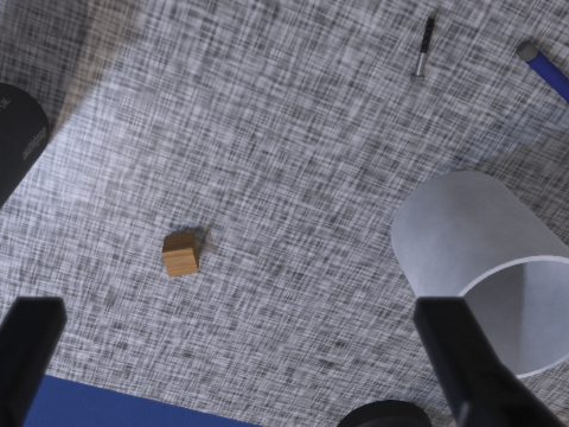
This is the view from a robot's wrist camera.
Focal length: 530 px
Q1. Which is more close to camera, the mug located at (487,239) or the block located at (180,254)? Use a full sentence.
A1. Between the mug located at (487,239) and the block located at (180,254), the one closer to the camera is the mug.

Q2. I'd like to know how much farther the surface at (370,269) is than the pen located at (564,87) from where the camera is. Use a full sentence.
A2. The camera's distance to the surface at (370,269) is greater than its distance to the pen located at (564,87) by 66 mm.

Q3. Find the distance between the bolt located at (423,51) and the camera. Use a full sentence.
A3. From the viewpoint of this photo, the bolt located at (423,51) is 319 mm away.

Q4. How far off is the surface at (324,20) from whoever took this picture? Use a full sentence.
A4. The distance from the camera to the surface at (324,20) is 309 mm.

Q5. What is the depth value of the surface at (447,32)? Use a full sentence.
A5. The camera sees the surface at (447,32) at a depth of 320 mm.

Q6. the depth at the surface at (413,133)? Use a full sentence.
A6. The photo places the surface at (413,133) at a depth of 350 mm.

